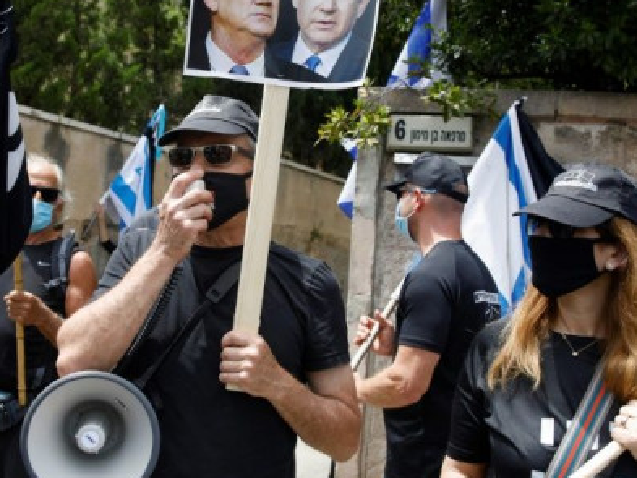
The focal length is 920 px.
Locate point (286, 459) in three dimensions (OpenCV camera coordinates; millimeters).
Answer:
(-92, 613, 2607)

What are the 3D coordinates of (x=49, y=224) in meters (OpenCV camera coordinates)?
(-1.36, -0.07, 4.60)

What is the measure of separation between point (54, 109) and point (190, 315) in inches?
368

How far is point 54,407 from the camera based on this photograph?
8.07 ft

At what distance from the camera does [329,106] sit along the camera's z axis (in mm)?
13939

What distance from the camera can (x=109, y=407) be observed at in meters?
2.49

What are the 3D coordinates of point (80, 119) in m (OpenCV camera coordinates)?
(-3.04, -1.53, 11.58)

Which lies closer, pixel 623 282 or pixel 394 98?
pixel 623 282

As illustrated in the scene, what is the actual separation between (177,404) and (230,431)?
163 millimetres

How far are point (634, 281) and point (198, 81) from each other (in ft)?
36.8

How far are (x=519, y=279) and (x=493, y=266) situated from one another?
0.50ft

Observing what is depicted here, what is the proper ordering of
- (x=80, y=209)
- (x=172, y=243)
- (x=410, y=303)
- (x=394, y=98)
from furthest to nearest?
(x=80, y=209)
(x=394, y=98)
(x=410, y=303)
(x=172, y=243)

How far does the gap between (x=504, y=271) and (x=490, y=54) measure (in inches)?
53.8

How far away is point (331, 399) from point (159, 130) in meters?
4.79

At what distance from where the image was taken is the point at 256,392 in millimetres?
2417

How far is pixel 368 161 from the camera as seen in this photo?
5.16m

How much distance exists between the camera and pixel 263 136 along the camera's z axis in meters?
2.59

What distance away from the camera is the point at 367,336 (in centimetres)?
418

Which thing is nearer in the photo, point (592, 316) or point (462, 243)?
point (592, 316)

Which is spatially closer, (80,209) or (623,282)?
(623,282)

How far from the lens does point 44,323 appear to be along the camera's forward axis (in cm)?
421

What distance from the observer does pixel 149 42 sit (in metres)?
13.1

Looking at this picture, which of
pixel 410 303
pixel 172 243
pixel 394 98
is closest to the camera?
pixel 172 243
